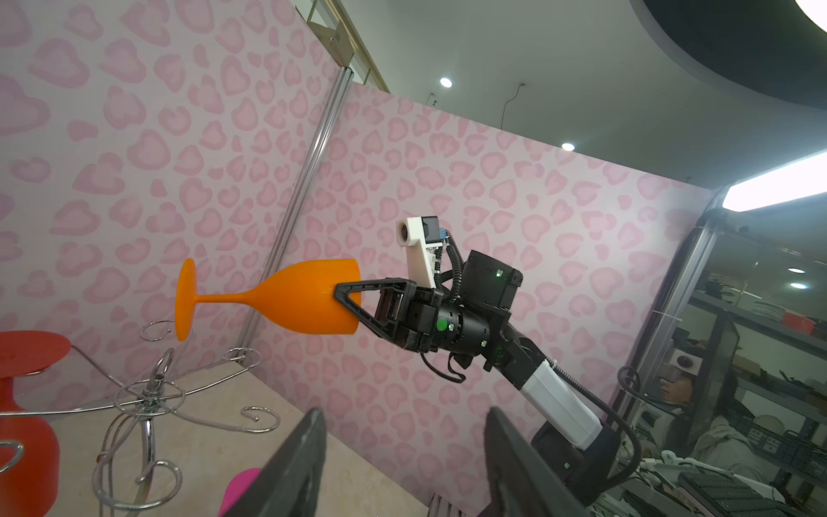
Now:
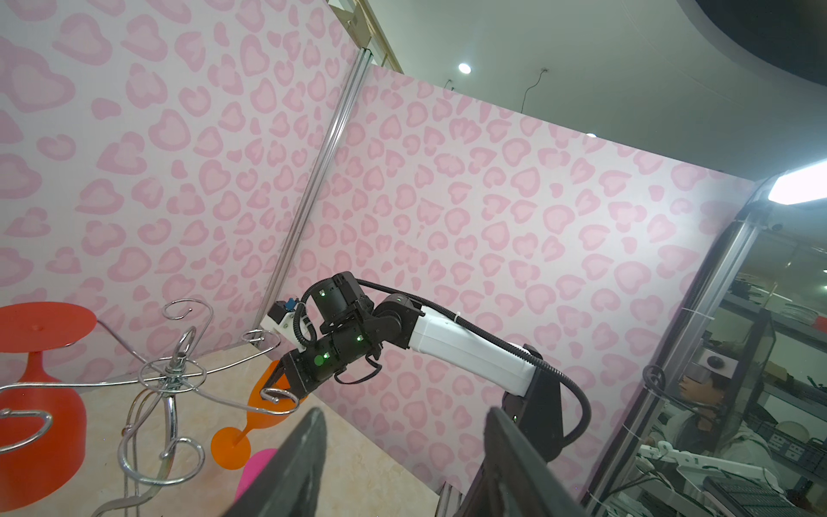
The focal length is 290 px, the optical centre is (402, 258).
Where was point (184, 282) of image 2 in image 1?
[164, 301]
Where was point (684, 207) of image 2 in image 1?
[650, 215]
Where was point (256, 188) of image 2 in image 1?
[238, 204]
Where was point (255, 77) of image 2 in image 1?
[236, 96]
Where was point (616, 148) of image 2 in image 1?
[586, 160]
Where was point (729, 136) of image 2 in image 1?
[695, 145]
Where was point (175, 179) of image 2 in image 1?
[154, 197]
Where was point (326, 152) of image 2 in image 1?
[309, 167]
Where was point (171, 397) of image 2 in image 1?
[148, 420]
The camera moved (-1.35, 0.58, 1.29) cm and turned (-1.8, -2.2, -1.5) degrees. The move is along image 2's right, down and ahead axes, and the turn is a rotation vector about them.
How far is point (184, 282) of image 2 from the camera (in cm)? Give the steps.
Match in image 1: (164, 301)
Lens distortion: small
With the camera's turn undone = (164, 301) rotated by (1.8, 2.2, 1.5) degrees = (182, 285)
Parallax in y = 285 − 282 = 3 px, too small to triangulate
Depth ≈ 70.4 cm
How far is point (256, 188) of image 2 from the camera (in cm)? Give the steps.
Match in image 1: (238, 204)
Lens distortion: small
With the camera's turn undone = (238, 204) rotated by (1.8, 2.2, 1.5) degrees = (253, 192)
Parallax in y = 192 − 188 = 4 px, too small to triangulate
Depth ≈ 77.6 cm
